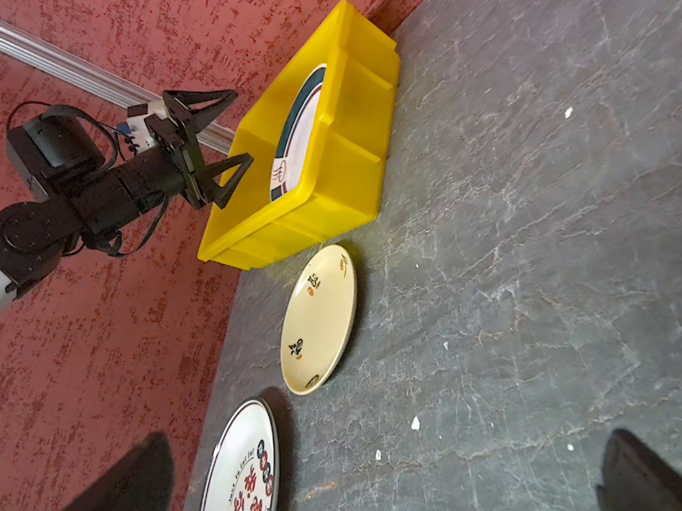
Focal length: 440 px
Operator: The yellow plastic bin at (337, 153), left or right of the fingertips, and how much in mm? No need to be exact. Tell me briefly.
Robot: Just about 39 mm to the left.
Operator: Checking: how far is the yellow plastic bin from my camera right now in mm? No need to be exact. Tell me briefly.
Robot: It's roughly 454 mm from the lens.
Operator: Check the distance from my fingertips to the cream floral plate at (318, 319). Answer in mm. No need to be exact. Tell me briefly.
Robot: About 423 mm straight-line.
